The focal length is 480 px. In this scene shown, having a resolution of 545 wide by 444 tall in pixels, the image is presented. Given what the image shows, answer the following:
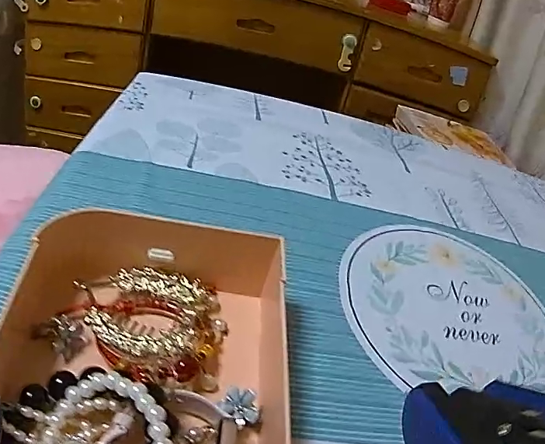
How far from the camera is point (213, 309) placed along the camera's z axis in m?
0.273

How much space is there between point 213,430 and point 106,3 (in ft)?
3.513

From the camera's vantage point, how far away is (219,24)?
1.041m

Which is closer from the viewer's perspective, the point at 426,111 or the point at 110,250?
the point at 110,250

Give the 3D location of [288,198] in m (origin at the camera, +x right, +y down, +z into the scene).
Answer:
(0.013, -0.019, 0.396)

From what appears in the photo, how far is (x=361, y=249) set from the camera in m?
0.366

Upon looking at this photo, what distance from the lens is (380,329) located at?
0.984 feet

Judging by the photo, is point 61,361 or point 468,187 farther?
point 468,187

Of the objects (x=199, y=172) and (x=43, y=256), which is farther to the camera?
(x=199, y=172)

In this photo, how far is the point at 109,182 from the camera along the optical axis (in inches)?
13.95

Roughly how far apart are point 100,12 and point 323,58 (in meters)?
0.540

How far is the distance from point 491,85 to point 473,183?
74.0 cm

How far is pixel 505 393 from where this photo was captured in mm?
204

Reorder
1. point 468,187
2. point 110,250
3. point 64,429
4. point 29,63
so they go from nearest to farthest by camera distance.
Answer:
point 64,429 < point 110,250 < point 468,187 < point 29,63

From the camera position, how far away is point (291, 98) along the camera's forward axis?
1166 millimetres

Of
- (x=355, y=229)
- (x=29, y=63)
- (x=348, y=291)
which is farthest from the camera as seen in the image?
(x=29, y=63)

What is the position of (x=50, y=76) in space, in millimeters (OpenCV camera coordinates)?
(-565, -391, 1111)

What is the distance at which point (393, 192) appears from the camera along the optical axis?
455 millimetres

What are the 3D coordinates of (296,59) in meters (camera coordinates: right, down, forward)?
(0.064, -0.381, 1.083)

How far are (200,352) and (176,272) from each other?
0.062 metres

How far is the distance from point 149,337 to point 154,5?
3.266ft

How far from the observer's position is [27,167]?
553mm

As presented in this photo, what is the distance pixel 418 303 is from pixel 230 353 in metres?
0.151
